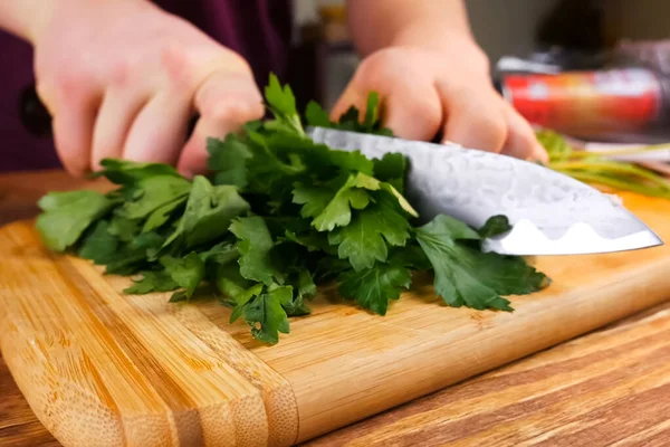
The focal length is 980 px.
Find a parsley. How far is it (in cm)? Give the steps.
Position in the image: (283, 228)
Opposite edges: (41, 206), (546, 282)
Span in the image = √((546 − 41)² + (282 − 206)²) = 511 px
Real span ≈ 19.7 cm
Distance from the camera = focal length × real span / span in the image = 980 × 19.7 / 511 = 37.8 cm
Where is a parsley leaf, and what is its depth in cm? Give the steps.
Position in the image: (472, 268)
Opposite edges: (417, 235), (525, 293)
Span in the image = √((525 − 417)² + (293 − 235)²) = 123 px
Real span ≈ 4.6 cm
Distance from the camera = focal length × real span / span in the image = 980 × 4.6 / 123 = 36.7 cm
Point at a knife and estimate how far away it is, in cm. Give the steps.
Position in the image: (508, 195)
Opposite edges: (307, 131), (662, 241)
Span in the image = √((662 − 307)² + (241 − 131)²) = 372 px
Real span ≈ 14.7 cm
Distance from the camera = focal length × real span / span in the image = 980 × 14.7 / 372 = 38.7 cm
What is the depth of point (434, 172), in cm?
40.4
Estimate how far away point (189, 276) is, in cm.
36.1
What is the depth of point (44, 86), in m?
0.48
